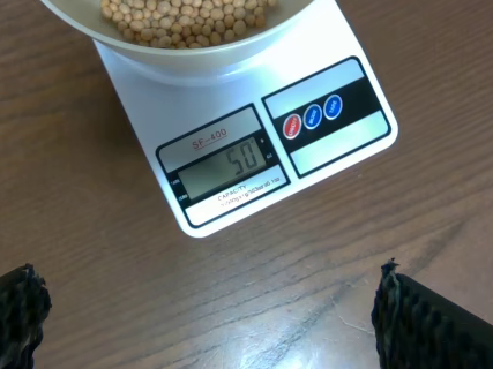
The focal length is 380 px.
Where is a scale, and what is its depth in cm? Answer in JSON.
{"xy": [249, 128], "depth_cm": 23.3}
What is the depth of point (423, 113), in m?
0.252
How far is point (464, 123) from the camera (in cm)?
25.1
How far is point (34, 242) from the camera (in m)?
0.245
